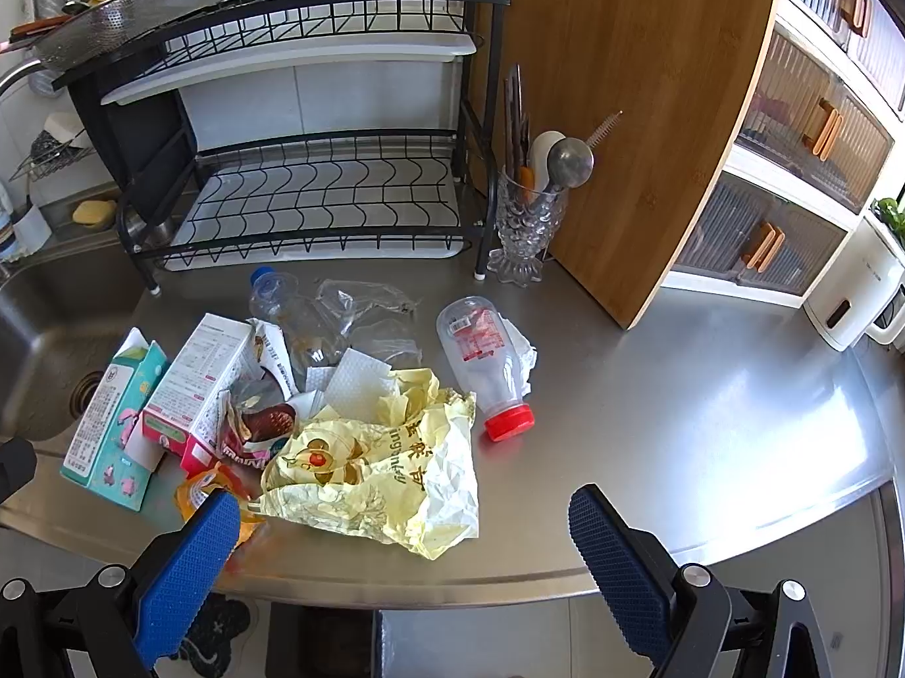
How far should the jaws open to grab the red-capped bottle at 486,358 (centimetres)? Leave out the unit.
5
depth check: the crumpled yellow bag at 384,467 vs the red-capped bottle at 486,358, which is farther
red-capped bottle
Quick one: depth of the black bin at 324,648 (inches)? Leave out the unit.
29
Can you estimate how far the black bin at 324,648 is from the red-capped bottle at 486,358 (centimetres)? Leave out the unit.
78
